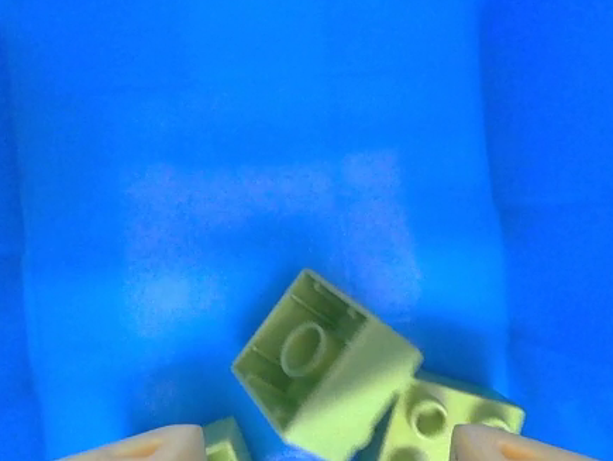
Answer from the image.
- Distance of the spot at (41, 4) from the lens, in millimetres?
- 143mm
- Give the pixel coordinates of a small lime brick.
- (320, 367)
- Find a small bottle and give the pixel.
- I don't see the small bottle anywhere in the frame.
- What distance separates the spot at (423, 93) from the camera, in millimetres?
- 149mm
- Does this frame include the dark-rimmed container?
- no
